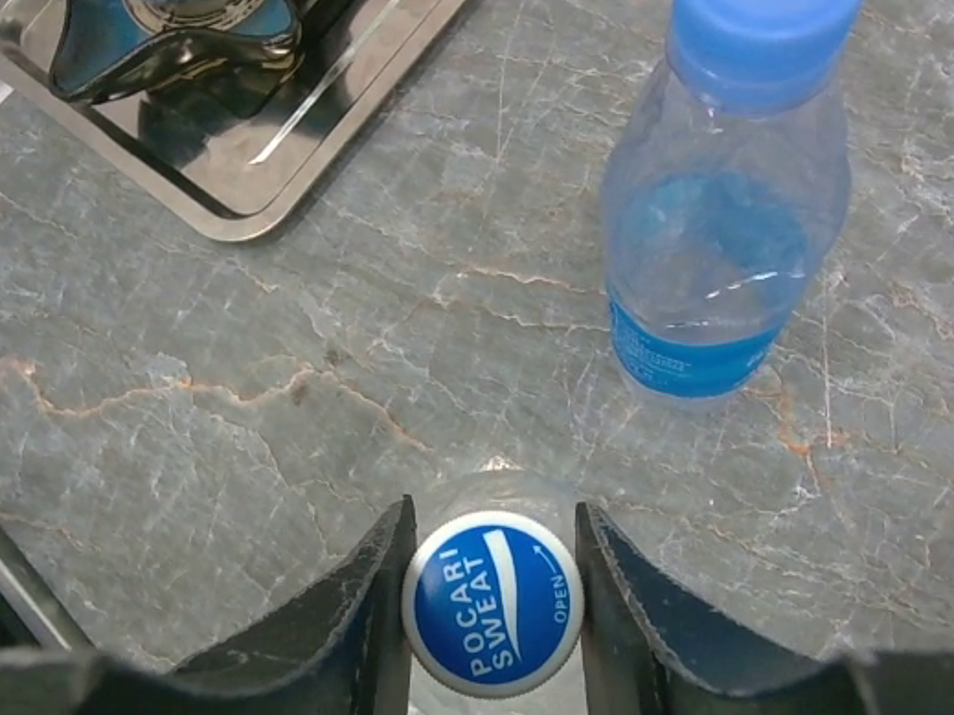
Question: Numbering them 1 and 2 from the right in this photo, which gets number 1, the bottle located at (726, 181) or the white-and-blue cap located at (495, 603)?
A: the white-and-blue cap
B: the bottle
Answer: B

Question: Interpolating halfway from the bottle located at (726, 181) toward the white-and-blue cap located at (495, 603), is the new point to the left or right of where you started?
A: left
B: right
Answer: A

